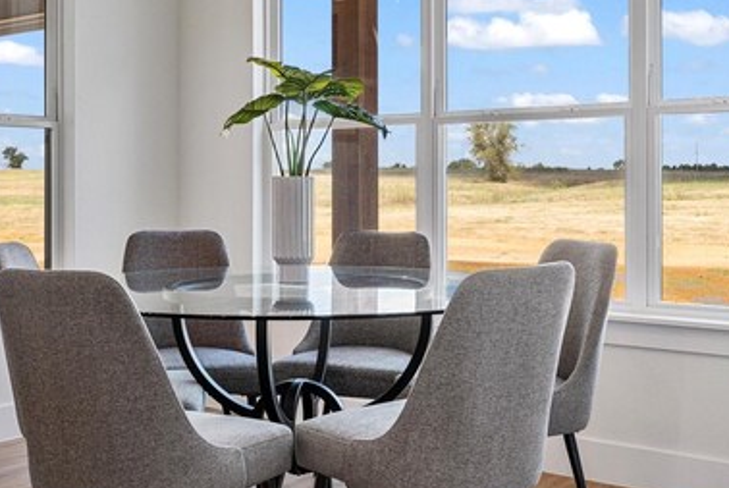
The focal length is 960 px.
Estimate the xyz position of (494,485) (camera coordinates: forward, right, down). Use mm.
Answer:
(2073, 275, 509)

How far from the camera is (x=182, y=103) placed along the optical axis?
472cm

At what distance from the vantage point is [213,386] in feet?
8.91

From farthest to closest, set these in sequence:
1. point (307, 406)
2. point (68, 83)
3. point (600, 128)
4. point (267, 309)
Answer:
point (68, 83) → point (600, 128) → point (307, 406) → point (267, 309)

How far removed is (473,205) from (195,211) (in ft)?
4.89

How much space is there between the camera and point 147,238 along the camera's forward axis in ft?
11.5

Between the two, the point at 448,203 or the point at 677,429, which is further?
the point at 448,203

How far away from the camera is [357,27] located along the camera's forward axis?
13.8 ft

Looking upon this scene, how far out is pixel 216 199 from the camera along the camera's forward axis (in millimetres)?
4613

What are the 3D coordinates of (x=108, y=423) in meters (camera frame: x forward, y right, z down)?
(1.91, -0.50, 0.35)

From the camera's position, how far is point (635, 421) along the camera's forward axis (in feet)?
11.4

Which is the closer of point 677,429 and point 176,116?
point 677,429

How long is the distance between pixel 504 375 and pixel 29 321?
968 millimetres

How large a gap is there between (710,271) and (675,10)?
0.93m

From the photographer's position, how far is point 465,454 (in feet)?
6.65

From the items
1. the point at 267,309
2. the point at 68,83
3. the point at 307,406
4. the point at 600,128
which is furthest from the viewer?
the point at 68,83

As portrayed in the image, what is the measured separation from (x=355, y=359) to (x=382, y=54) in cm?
155

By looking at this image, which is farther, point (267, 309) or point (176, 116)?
point (176, 116)

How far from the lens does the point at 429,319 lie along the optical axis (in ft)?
9.07

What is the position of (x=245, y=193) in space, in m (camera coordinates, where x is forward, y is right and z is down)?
(4.50, -0.56, -0.24)

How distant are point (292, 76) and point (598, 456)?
1754 millimetres

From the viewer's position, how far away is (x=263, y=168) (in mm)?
4528

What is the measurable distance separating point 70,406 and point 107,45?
2.81 metres
